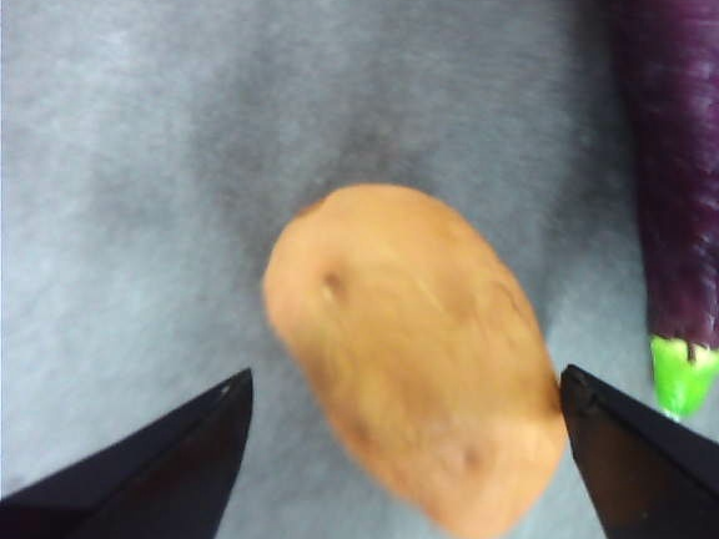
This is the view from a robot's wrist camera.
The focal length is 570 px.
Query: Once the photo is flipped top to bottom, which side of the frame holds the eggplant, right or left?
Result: Right.
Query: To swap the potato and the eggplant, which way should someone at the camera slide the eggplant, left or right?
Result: Left.
